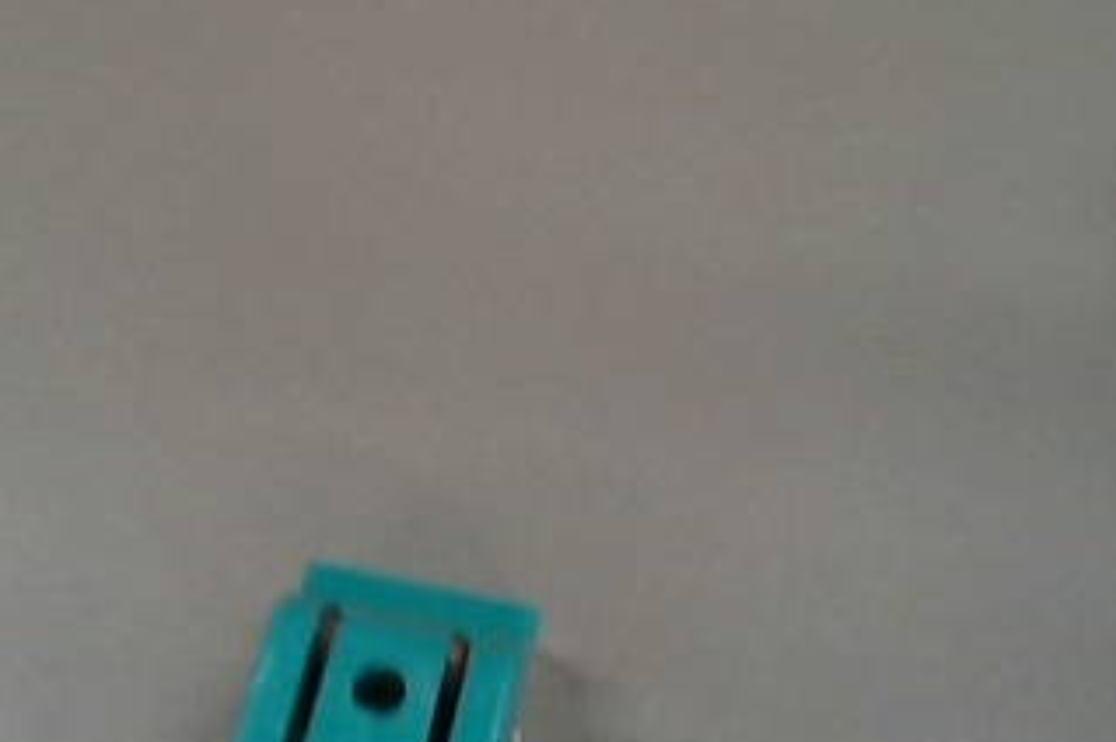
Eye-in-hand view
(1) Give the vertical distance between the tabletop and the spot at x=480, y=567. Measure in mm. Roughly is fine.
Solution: It's 0 millimetres up.
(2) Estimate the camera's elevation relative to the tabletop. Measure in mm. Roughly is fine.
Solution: The camera is at 255 millimetres.
